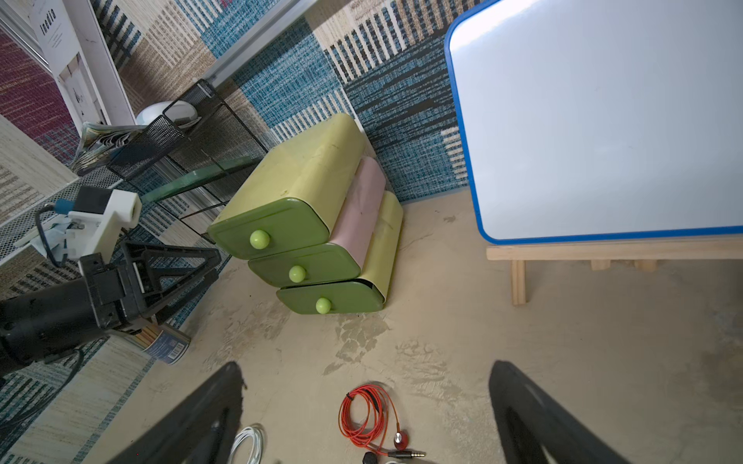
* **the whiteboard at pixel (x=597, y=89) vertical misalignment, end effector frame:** 8.9 cm up
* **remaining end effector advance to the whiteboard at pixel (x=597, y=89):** 16.6 cm
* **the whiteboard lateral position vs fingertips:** 17.8 cm right
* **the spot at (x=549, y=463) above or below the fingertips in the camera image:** below
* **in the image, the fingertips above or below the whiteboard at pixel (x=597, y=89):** below
